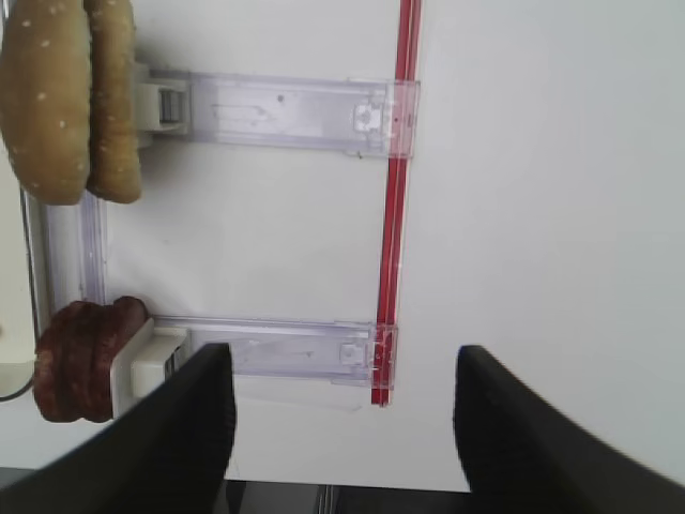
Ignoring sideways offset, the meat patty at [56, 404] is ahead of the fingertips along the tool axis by 3.9 inches.
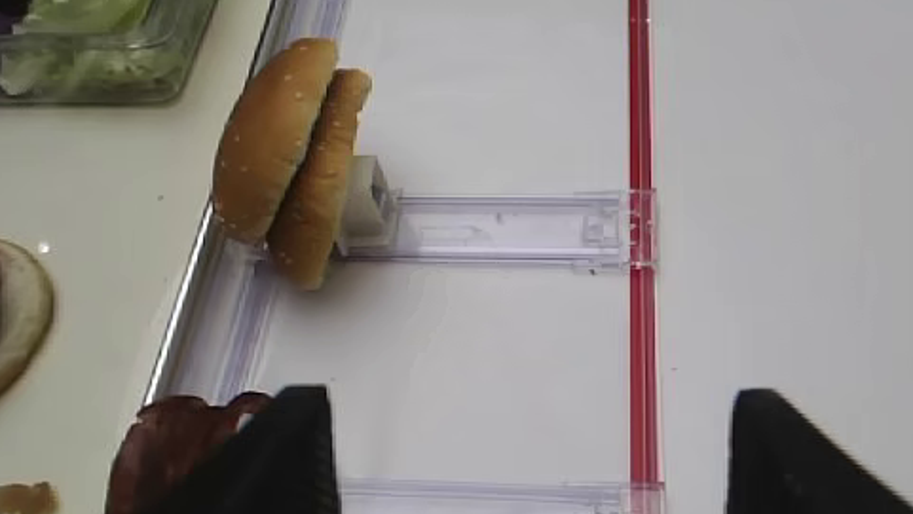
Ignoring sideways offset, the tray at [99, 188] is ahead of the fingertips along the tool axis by 12.1 inches.
